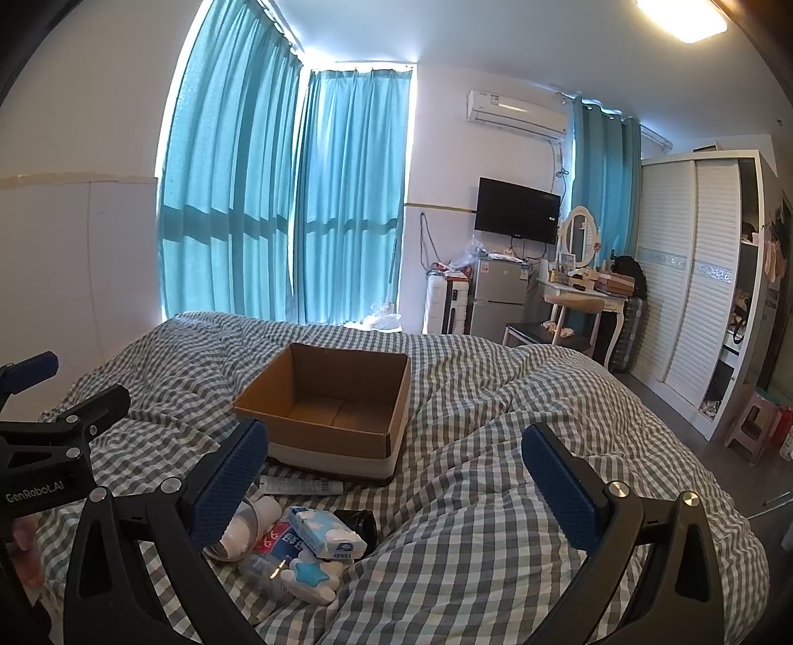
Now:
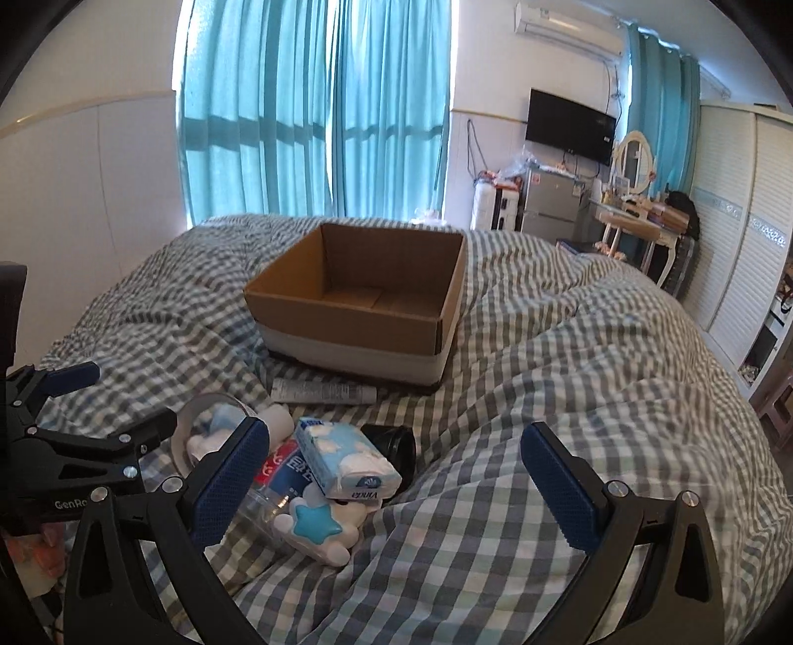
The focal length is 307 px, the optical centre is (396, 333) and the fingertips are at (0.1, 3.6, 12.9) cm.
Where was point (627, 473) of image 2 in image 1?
[522, 530]
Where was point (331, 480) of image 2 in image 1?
[320, 545]
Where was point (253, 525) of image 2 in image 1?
[258, 581]
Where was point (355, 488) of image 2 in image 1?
[336, 550]
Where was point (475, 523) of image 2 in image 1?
[415, 566]
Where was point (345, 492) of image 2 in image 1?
[329, 553]
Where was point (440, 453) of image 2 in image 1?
[395, 528]
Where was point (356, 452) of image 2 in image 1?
[334, 528]
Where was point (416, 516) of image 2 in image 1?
[376, 563]
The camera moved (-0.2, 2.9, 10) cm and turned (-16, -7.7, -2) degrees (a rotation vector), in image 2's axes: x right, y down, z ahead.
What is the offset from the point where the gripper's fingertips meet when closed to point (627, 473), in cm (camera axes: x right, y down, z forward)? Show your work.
In image 1: (522, 530)
Lens distortion: too large to triangulate
Estimated depth ≈ 12.4 cm
Right of the camera ≈ 13.2 cm
Down from the camera ≈ 8.0 cm
From the fingertips = (right, down, depth) - fingertips = (13.2, 8.0, 12.4) - (0.1, 3.6, 12.9) = (13.1, 4.4, -0.5) cm
Is that point where the fingertips would close? no
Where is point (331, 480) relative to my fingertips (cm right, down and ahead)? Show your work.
In image 1: (320, 545)
Lens distortion: too large to triangulate
Estimated depth ≈ 16.0 cm
Right of the camera ≈ -3.8 cm
Down from the camera ≈ 8.5 cm
From the fingertips = (right, down, depth) - fingertips = (-3.8, 8.5, 16.0) - (0.1, 3.6, 12.9) = (-3.9, 4.9, 3.1) cm
Is that point where the fingertips would close? no
